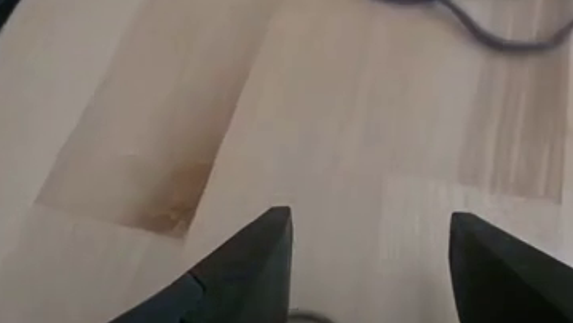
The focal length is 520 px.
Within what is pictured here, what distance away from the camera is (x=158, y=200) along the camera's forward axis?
0.144 metres

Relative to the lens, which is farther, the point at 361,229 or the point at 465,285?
the point at 361,229

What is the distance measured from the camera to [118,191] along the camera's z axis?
147mm

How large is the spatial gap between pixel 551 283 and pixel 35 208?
13.2cm

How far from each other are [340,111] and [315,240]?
39mm

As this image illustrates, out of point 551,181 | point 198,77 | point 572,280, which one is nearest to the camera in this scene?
point 572,280

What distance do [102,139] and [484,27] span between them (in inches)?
4.70

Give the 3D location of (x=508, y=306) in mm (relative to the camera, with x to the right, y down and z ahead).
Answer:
(34, 22, 77)

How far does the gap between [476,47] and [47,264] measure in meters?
0.135

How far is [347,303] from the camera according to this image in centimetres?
12.5

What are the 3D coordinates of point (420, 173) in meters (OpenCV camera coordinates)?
(0.036, 0.003, 0.136)

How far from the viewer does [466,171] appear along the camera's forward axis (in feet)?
0.442

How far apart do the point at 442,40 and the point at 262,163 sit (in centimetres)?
6.6

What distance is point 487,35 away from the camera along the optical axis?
5.87 inches

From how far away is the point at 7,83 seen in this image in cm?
16.9

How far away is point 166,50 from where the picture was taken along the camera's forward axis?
0.166m

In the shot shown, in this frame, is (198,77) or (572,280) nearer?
(572,280)

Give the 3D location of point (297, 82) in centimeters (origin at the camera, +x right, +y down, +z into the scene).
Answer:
(0.4, -2.4, 15.4)

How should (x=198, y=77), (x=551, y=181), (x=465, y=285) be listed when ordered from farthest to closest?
(x=198, y=77) → (x=551, y=181) → (x=465, y=285)

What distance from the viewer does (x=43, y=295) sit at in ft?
0.451

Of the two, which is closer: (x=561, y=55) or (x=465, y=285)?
(x=465, y=285)

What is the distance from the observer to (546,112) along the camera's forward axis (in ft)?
0.454

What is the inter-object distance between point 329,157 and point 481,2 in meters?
0.071
